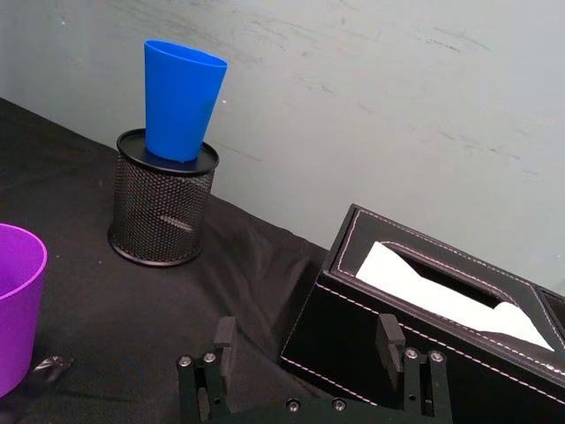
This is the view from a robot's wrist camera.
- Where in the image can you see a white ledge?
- No white ledge in view
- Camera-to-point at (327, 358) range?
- 244 millimetres
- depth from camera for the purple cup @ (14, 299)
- 151 millimetres
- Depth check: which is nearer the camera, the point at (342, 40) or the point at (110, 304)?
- The point at (110, 304)
